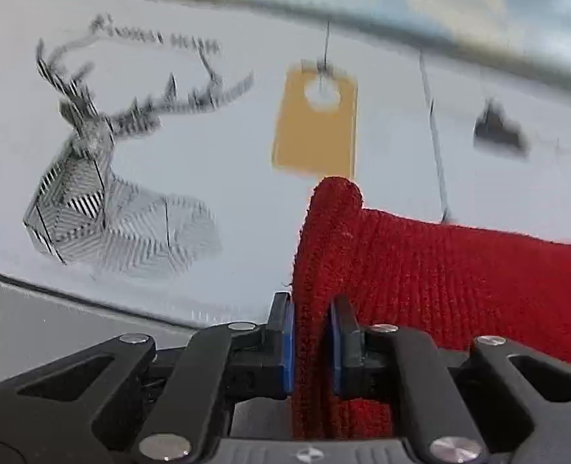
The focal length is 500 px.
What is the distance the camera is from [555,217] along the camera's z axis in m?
0.357

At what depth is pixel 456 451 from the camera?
6.3 centimetres

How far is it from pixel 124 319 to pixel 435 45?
0.393 m

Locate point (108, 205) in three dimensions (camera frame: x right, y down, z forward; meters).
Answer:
(-0.109, -0.015, 0.295)

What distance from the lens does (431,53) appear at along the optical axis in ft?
1.503

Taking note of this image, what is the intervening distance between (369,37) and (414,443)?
1.462ft

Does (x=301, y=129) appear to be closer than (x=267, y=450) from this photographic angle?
No

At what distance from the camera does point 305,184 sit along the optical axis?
13.07 inches

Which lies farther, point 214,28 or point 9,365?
point 214,28

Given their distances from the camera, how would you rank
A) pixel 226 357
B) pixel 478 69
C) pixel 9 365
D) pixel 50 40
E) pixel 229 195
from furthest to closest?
1. pixel 478 69
2. pixel 50 40
3. pixel 229 195
4. pixel 9 365
5. pixel 226 357

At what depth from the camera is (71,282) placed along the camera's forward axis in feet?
0.857

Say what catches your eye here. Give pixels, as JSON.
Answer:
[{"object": "red knit garment", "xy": [560, 311]}]

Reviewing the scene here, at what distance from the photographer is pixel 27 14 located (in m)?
0.390

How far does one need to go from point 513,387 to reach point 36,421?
0.078 m

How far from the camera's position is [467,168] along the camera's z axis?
0.370 metres

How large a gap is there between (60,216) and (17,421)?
241 millimetres

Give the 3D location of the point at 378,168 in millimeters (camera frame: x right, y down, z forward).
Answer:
(66, -45, 353)

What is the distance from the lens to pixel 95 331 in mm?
248
